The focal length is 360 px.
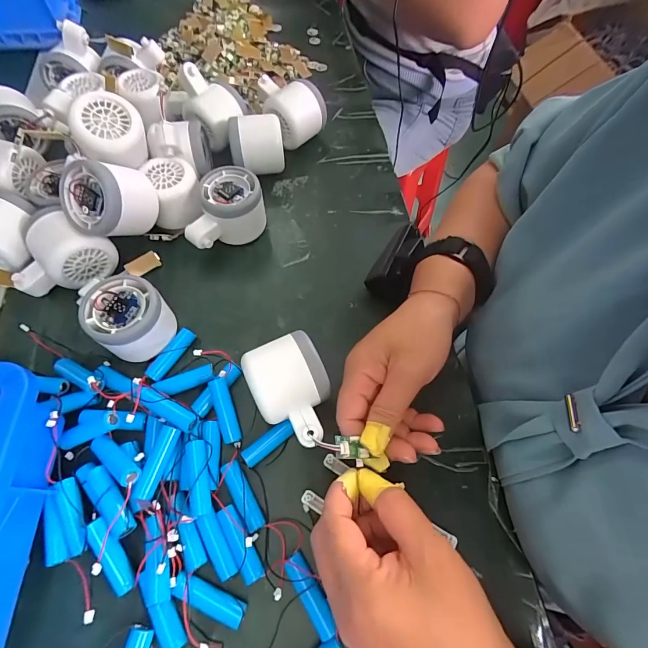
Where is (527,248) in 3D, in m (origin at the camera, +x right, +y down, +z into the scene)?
(0.157, -0.058, 0.276)

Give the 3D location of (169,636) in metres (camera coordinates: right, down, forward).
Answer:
(-0.096, 0.195, 0.222)

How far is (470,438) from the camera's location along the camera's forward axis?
29.3 cm

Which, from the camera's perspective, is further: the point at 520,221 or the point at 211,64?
the point at 211,64

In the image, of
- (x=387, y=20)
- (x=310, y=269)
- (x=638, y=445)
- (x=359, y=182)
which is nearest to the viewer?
(x=638, y=445)

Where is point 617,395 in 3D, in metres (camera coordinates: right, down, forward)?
(0.169, 0.041, 0.205)

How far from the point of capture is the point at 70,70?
1.351 ft

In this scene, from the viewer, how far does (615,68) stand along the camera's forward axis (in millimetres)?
1108

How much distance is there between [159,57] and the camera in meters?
0.423

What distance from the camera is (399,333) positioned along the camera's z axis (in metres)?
0.247

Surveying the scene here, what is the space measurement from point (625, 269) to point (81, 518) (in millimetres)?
383

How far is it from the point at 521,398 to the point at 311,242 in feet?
0.791

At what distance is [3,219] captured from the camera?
310 mm

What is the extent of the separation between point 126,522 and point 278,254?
25.6 cm

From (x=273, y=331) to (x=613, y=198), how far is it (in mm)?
268

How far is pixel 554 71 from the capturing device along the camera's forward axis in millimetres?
1084

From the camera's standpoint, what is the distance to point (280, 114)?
0.392m

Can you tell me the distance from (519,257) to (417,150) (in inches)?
22.54

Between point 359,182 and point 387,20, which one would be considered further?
point 387,20

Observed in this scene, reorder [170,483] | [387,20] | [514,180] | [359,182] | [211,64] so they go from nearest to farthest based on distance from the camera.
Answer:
1. [170,483]
2. [514,180]
3. [359,182]
4. [211,64]
5. [387,20]

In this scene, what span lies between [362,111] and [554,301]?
0.365m

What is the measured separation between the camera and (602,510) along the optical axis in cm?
20.1

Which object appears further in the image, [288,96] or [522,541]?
[288,96]
